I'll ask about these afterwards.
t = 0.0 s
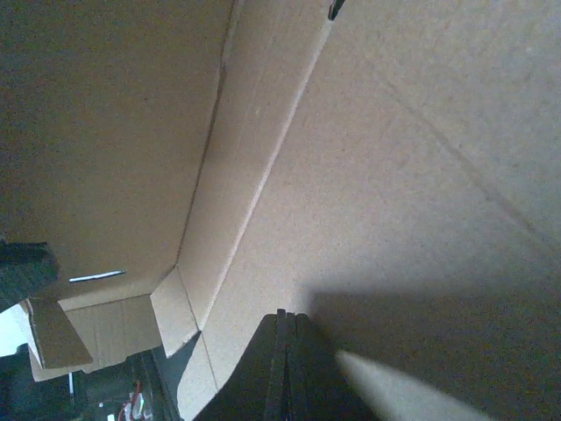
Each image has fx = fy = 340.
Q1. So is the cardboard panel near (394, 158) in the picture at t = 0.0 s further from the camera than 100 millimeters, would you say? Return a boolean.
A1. False

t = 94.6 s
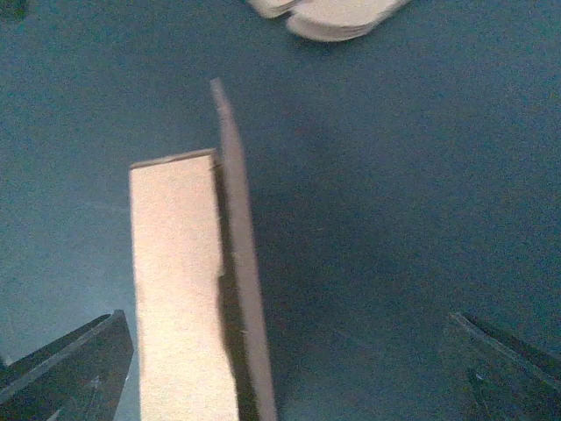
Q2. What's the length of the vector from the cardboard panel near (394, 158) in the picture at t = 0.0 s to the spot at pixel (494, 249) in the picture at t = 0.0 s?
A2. About 24 millimeters.

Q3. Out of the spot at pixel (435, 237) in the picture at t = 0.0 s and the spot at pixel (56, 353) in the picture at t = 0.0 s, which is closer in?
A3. The spot at pixel (435, 237) in the picture at t = 0.0 s is nearer.

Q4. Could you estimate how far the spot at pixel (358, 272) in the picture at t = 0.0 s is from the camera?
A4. It's about 79 millimeters away.

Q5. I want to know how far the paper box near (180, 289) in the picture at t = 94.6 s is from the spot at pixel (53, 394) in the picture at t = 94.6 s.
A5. Around 114 millimeters, point to point.

